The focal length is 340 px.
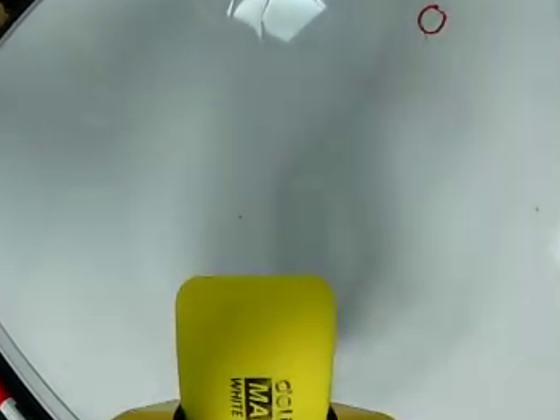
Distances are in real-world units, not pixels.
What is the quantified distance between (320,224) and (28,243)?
18.0 centimetres

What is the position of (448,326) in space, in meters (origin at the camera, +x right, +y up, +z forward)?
(0.090, -0.058, 0.154)

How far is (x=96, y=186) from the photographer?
175 millimetres

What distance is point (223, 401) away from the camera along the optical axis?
0.289 feet

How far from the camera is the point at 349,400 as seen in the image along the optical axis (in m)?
0.15

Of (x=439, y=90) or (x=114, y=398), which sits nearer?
(x=114, y=398)

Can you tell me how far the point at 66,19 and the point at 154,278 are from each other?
0.761 feet

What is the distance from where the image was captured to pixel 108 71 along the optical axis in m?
0.19

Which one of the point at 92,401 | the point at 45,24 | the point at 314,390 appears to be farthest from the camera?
the point at 45,24

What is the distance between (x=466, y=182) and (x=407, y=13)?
0.12m

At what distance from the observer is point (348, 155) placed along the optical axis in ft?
0.56

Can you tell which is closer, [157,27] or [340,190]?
[340,190]

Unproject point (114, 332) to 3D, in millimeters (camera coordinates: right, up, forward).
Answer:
(-90, -65, 159)

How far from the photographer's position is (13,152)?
0.18 m

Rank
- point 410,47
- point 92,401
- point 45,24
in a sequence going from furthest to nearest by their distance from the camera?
point 45,24, point 410,47, point 92,401

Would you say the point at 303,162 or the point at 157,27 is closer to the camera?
the point at 303,162

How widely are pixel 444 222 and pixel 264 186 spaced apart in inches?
3.78

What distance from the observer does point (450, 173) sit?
0.554ft

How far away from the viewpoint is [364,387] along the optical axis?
150 mm

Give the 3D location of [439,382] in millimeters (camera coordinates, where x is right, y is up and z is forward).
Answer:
(87, -88, 148)

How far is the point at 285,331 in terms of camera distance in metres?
0.10

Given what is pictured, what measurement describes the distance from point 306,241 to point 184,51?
13.8 cm

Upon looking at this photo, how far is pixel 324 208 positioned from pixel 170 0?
0.18 m
